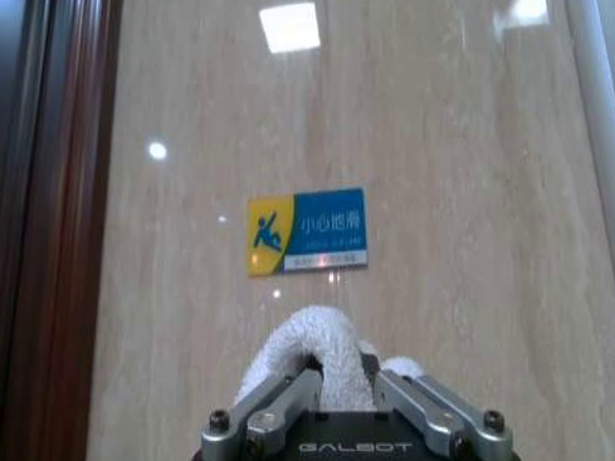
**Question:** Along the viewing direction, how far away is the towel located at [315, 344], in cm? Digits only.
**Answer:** 17.2

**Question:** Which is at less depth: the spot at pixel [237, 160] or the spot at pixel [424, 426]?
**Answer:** spot at pixel [424, 426]

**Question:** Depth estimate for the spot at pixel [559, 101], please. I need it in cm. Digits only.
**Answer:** 41.1

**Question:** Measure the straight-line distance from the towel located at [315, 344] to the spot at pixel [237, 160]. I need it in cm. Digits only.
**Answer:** 30.5

